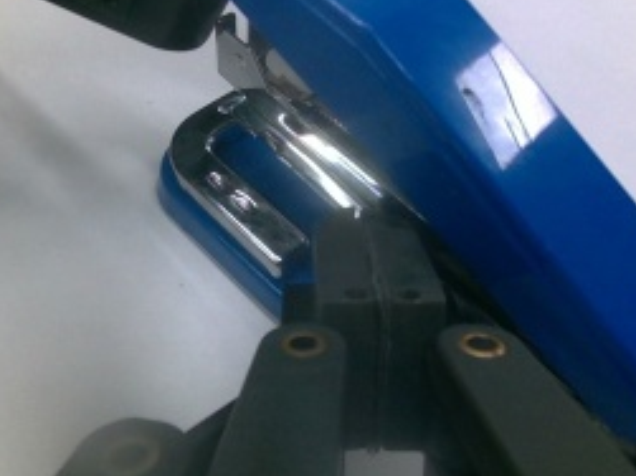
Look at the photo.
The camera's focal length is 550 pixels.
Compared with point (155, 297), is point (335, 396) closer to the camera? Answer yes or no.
yes
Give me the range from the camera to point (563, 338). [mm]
Looks like 85 millimetres.
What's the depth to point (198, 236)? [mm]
Point (198, 236) sits about 127 millimetres away.
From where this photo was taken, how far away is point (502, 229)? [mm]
Point (502, 229) sits about 82 millimetres away.
